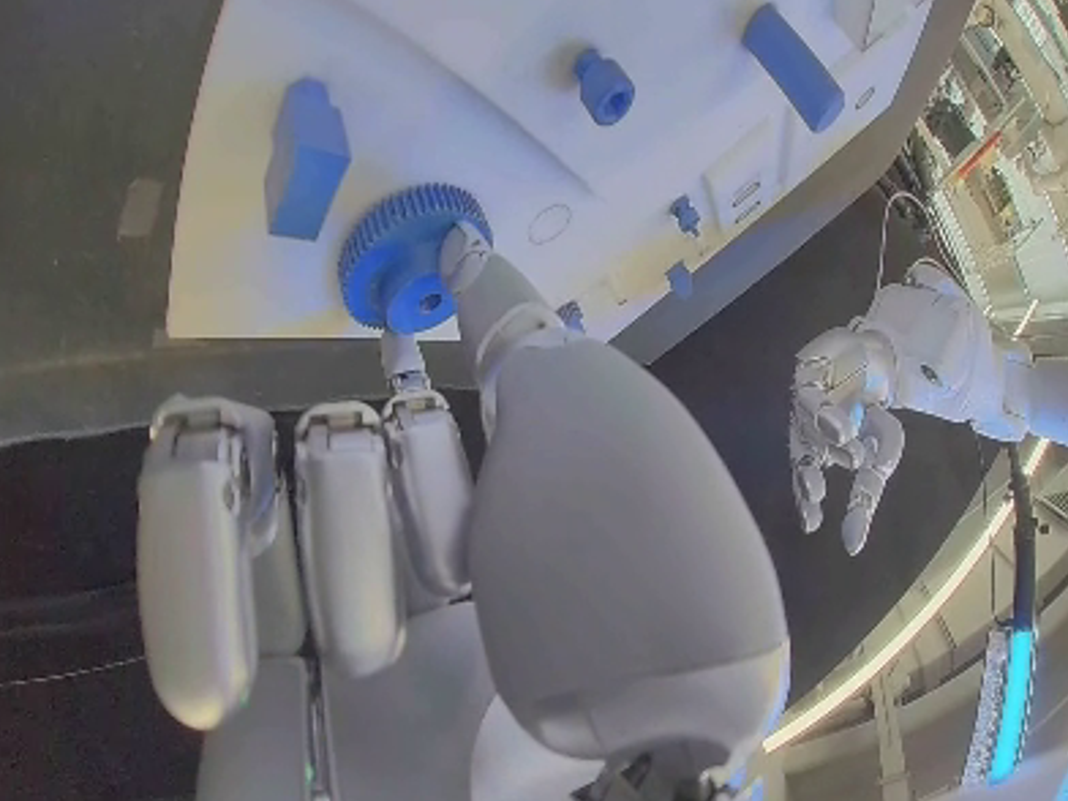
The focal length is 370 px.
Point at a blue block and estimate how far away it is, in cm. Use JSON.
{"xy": [303, 156], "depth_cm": 6.1}
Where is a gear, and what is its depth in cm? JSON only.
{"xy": [412, 254], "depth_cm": 12.6}
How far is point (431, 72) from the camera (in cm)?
8.4
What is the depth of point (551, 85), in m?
0.089
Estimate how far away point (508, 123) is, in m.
0.111
